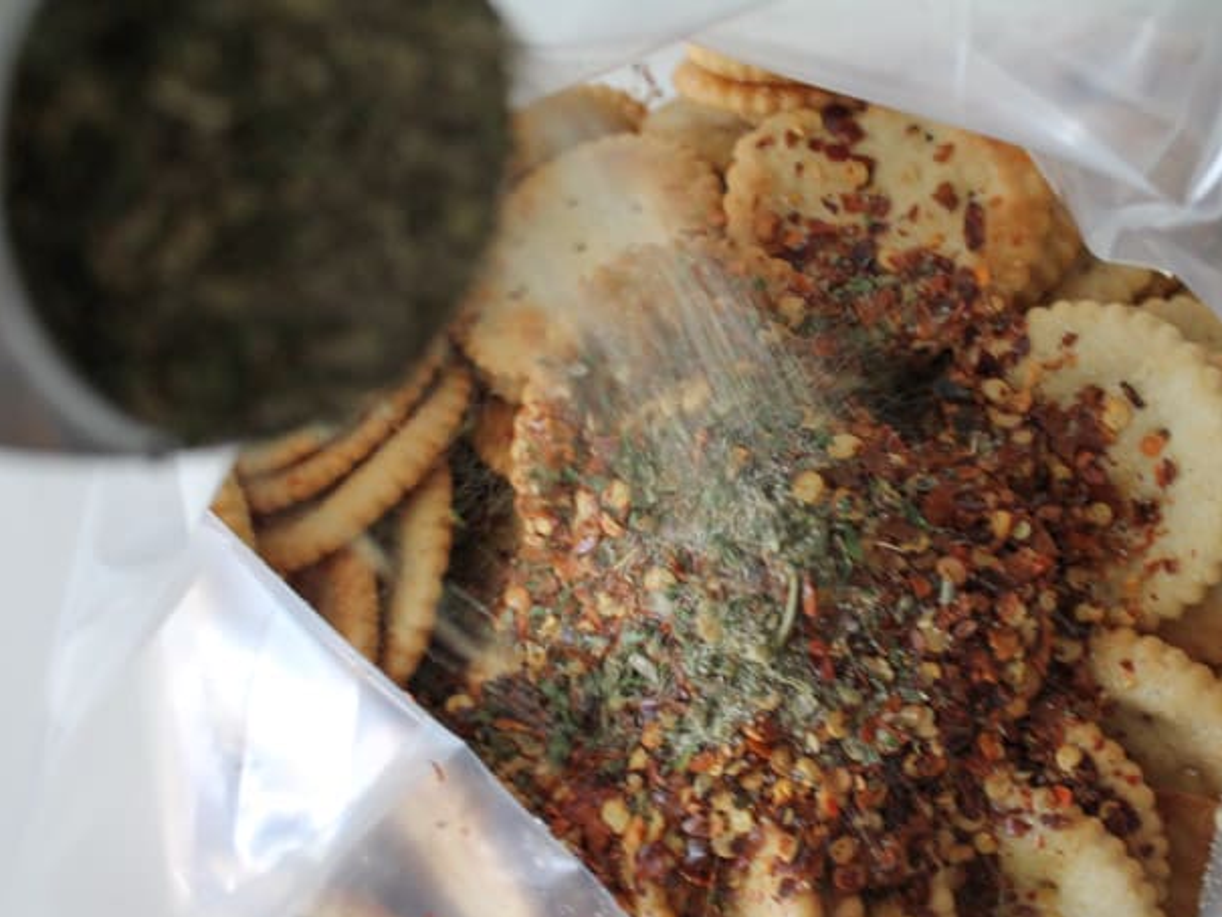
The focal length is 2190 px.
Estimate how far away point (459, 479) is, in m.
0.298
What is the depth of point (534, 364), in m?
0.291
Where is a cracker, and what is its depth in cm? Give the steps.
Pixel: (899, 192)
Endpoints: (734, 160), (1073, 233)
Size in pixels = sqrt((1073 - 734)^2 + (233 - 160)^2) = 347 px
Physical size: about 4.8 cm
Distance = focal length * physical size / size in pixels = 2190 * 4.8 / 347 = 30.3 cm
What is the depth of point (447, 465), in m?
0.297
